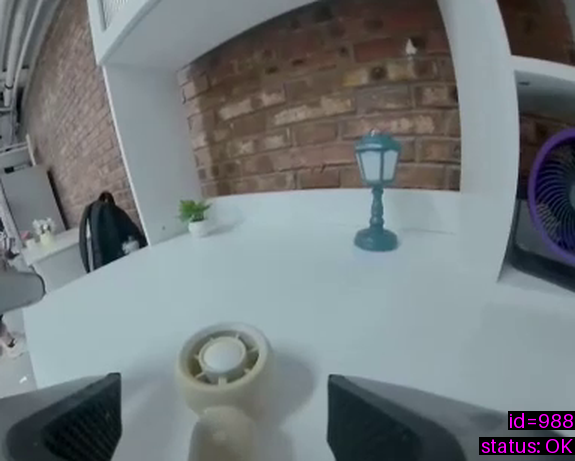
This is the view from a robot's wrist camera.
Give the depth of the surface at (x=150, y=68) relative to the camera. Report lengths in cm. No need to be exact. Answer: 53 cm
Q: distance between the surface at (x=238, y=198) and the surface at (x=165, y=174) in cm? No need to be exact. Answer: 23 cm
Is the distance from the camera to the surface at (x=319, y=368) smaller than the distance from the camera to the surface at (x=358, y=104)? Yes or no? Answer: Yes
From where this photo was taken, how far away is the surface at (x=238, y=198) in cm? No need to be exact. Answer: 67 cm
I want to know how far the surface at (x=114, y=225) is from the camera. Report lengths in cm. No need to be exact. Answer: 79 cm
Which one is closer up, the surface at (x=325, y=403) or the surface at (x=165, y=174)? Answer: The surface at (x=325, y=403)
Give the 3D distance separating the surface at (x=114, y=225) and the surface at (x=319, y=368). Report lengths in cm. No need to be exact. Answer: 100 cm
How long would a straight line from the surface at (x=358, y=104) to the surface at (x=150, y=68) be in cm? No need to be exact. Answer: 57 cm
